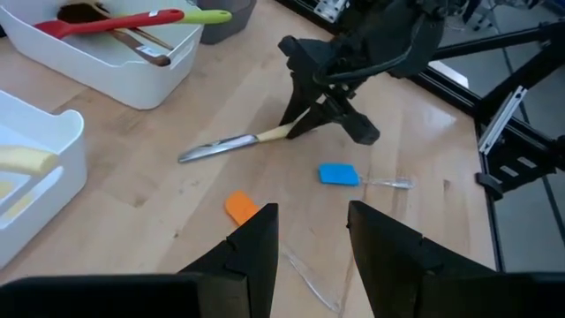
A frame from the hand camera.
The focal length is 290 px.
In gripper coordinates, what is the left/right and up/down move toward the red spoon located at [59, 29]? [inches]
Left: 10.8 in and up: 3.5 in

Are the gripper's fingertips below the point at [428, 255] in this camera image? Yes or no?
No

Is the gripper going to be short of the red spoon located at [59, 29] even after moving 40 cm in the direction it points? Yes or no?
No

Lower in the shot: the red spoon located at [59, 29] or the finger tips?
The finger tips

